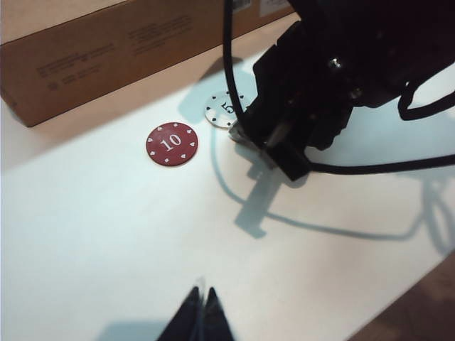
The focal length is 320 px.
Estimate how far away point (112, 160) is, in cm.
23.8
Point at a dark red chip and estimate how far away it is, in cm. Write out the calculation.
Position in the image: (171, 145)
Edge pixels: (146, 144), (197, 144)
Size in the image = 197 - 146 = 51 px
Real size ≈ 3.8 cm
Depth = focal length · real size / size in the image = 320 · 3.8 / 51 = 23.8 cm
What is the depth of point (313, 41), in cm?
15.1
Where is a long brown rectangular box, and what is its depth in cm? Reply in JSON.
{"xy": [67, 64], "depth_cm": 23.3}
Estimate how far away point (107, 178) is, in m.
0.23
